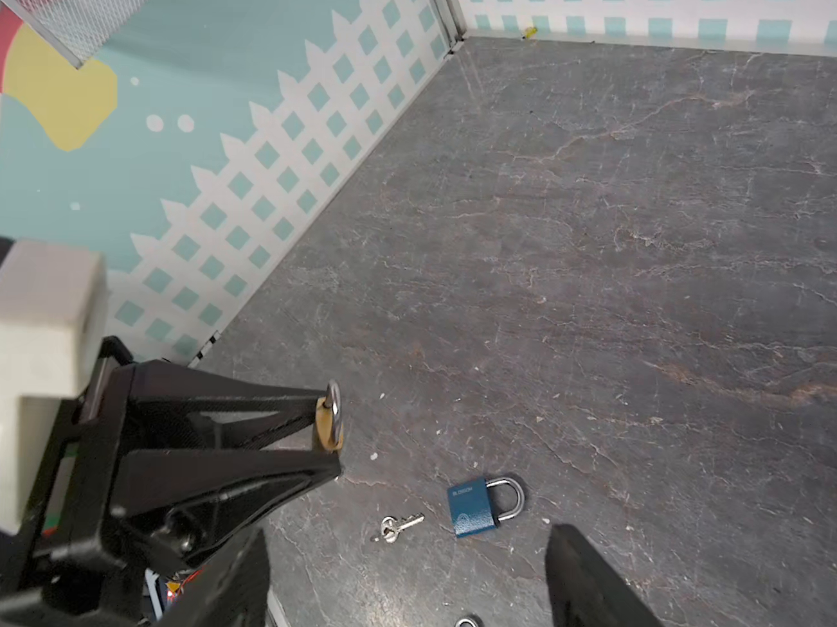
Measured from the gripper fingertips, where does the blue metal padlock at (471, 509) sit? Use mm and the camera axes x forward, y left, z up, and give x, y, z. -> (260, -54, -101)
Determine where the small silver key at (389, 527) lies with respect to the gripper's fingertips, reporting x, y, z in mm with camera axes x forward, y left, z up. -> (297, 15, -132)
